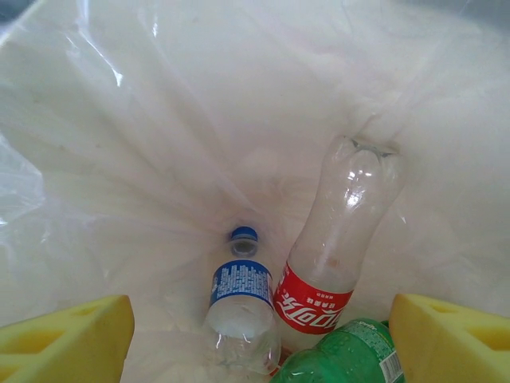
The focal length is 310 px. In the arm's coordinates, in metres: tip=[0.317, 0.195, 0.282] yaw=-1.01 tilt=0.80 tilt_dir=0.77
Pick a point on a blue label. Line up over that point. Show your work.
Blue label: at (241, 277)
Where the gripper would land: (304, 302)
Gap right in the picture ≈ -0.052 m
Gap up in the picture ≈ 0.021 m
Picture right, in the arm's axes = (cos(yaw), sin(yaw)) = (cos(-1.01), sin(-1.01)) = (0.532, -0.847)
Picture up, in the arm's axes = (-sin(yaw), cos(yaw)) = (0.847, 0.532)
Move = gap right × picture right + gap up × picture up = -0.052 × (0.532, -0.847) + 0.021 × (0.847, 0.532) = (-0.010, 0.055) m
Target = tip + move = (0.317, 0.195) + (-0.010, 0.055) = (0.307, 0.250) m
Distance to move = √((-0.010)² + 0.055²) = 0.056 m
Lined up to begin with (within 0.02 m)? 0.056 ≥ 0.02, so no
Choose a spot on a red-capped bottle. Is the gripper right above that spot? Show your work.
Red-capped bottle: at (362, 175)
Where the gripper would land: (304, 302)
Gap right in the picture ≈ 0.051 m
Gap up in the picture ≈ 0.090 m
Picture right, in the arm's axes = (cos(yaw), sin(yaw)) = (cos(-1.01), sin(-1.01)) = (0.532, -0.847)
Picture up, in the arm's axes = (-sin(yaw), cos(yaw)) = (0.847, 0.532)
Move = gap right × picture right + gap up × picture up = 0.051 × (0.532, -0.847) + 0.090 × (0.847, 0.532) = (0.103, 0.005) m
Target = tip + move = (0.317, 0.195) + (0.103, 0.005) = (0.420, 0.200) m
Distance to move = √(0.103² + 0.005²) = 0.103 m
Lined up (within 0.02 m)? 0.103 ≥ 0.02, so no
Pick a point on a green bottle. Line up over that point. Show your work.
Green bottle: at (356, 353)
Where the gripper would land: (304, 302)
Gap right in the picture ≈ 0.036 m
Gap up in the picture ≈ -0.035 m
Picture right, in the arm's axes = (cos(yaw), sin(yaw)) = (cos(-1.01), sin(-1.01)) = (0.532, -0.847)
Picture up, in the arm's axes = (-sin(yaw), cos(yaw)) = (0.847, 0.532)
Move = gap right × picture right + gap up × picture up = 0.036 × (0.532, -0.847) + (-0.035) × (0.847, 0.532) = (-0.010, -0.049) m
Target = tip + move = (0.317, 0.195) + (-0.010, -0.049) = (0.307, 0.146) m
Distance to move = √((-0.010)² + (-0.049)²) = 0.050 m
Lined up to begin with (within 0.02 m)? 0.050 ≥ 0.02, so no
